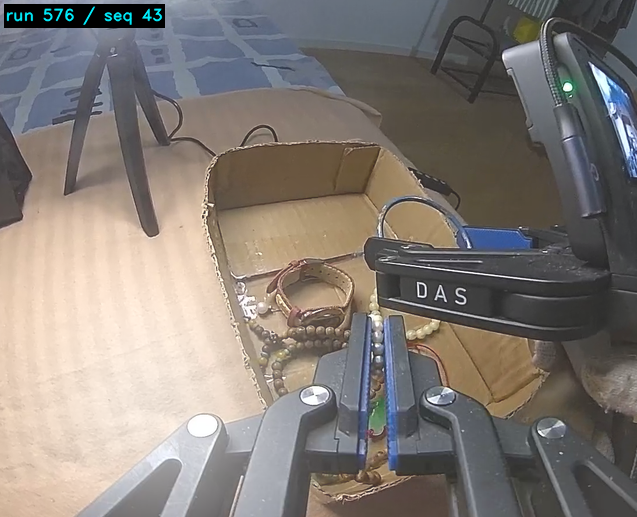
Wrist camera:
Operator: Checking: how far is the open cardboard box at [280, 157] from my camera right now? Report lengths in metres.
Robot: 0.304 m.
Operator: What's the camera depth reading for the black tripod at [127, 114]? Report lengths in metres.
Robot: 0.245 m.
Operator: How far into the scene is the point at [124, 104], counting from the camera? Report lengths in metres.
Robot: 0.239 m.
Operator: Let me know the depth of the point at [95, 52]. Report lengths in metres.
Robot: 0.214 m.
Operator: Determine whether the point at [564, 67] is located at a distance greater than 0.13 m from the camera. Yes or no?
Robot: No.
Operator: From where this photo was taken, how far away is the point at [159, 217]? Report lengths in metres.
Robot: 0.309 m.
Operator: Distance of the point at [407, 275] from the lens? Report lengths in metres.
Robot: 0.127 m.
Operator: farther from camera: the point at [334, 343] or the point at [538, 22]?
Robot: The point at [538, 22].
